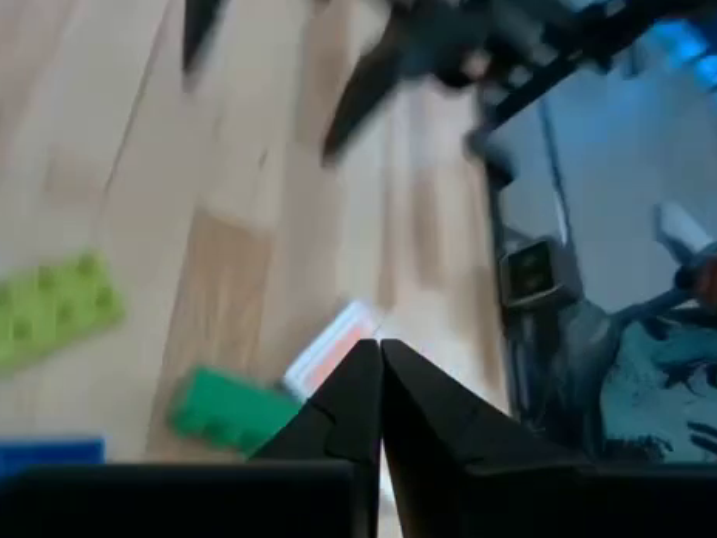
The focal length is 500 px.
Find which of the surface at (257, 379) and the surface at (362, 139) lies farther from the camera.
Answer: The surface at (362, 139)
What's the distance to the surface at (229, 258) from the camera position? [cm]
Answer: 26.6 cm
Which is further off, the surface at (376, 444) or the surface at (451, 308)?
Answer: The surface at (451, 308)
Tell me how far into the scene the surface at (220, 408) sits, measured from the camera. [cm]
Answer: 20.3 cm
